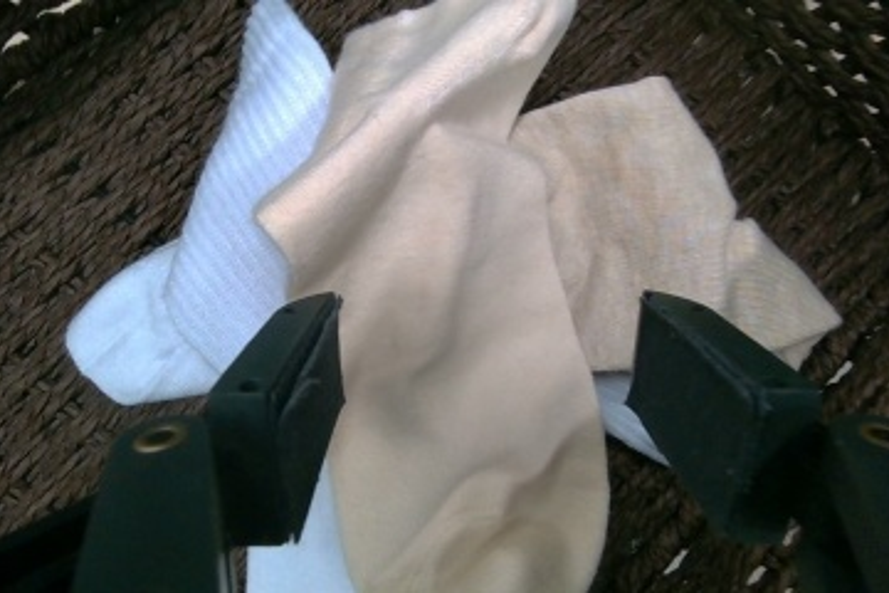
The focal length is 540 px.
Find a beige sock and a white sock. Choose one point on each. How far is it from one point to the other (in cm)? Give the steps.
Beige sock: pixel (406, 221), depth ~ 12.5 cm
White sock: pixel (161, 327), depth ~ 14.9 cm
Offset across the image ~ 7.5 cm
Depth offset = 14.9 - 12.5 = 2.4 cm
Total distance = sqrt(offset across the image**2 + depth offset**2) = sqrt(7.5**2 + 2.4**2) = 7.9 cm
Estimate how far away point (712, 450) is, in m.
0.076
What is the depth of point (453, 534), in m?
0.143
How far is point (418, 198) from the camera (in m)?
0.124
